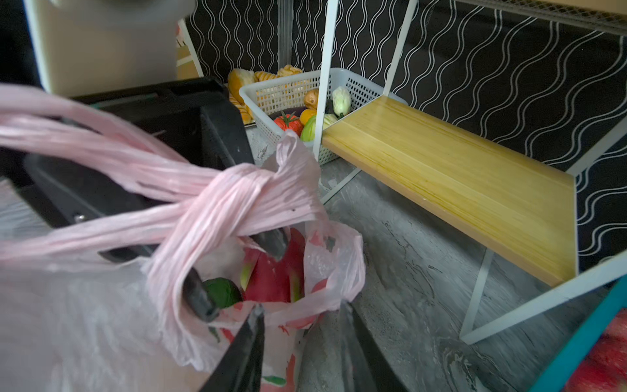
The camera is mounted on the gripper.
For the log: distance between the surface at (x=524, y=339) and the surface at (x=507, y=290)?
1: 44 mm
2: 66 mm
2

what's the gap in depth from the surface at (x=552, y=122) to the surface at (x=279, y=104)
1: 126 mm
2: 364 mm
3: 214 mm
3

At what distance from the camera does the surface at (x=436, y=124) appear?
1: 1594 mm
2: 354 mm
3: 585 mm
4: 965 mm
2

The surface at (x=44, y=153) and the surface at (x=74, y=216): distance?
1: 24 mm
2: 38 mm
1

